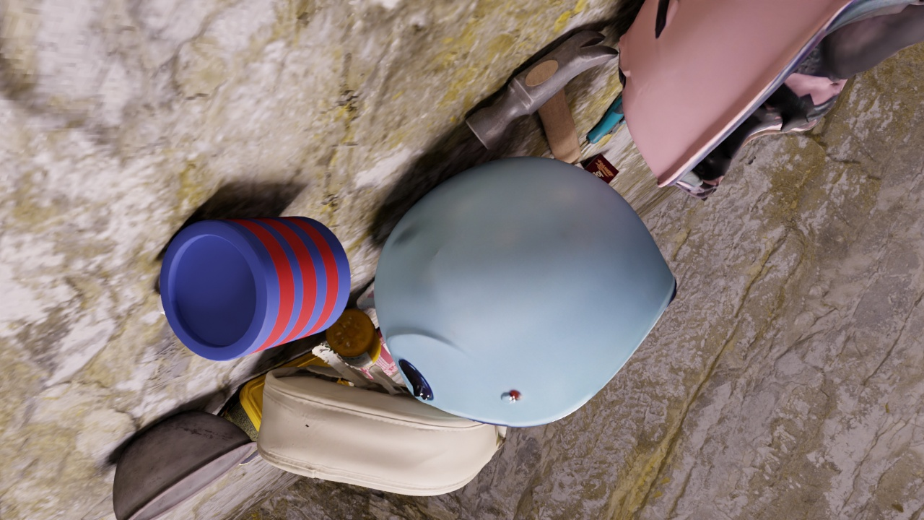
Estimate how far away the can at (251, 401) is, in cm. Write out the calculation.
Opposite edges: (325, 361), (239, 464)
True size: about 16.0 cm
Size in the image = sqrt((325 - 239)^2 + (464 - 361)^2) = 134 px
Focal length: about 660 px
Depth = focal length * true size / size in the image = 660 * 16.0 / 134 = 78.8 cm
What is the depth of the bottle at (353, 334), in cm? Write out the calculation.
Opposite edges: (337, 319), (377, 358)
True size: about 6.7 cm
Size in the image = sqrt((377 - 337)^2 + (358 - 319)^2) = 56 px
Depth = focal length * true size / size in the image = 660 * 6.7 / 56 = 79.0 cm
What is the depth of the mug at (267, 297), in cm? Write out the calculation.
Opposite edges: (158, 288), (349, 288)
True size: about 11.2 cm
Size in the image = 349 - 158 = 191 px
Depth = focal length * true size / size in the image = 660 * 11.2 / 191 = 38.7 cm
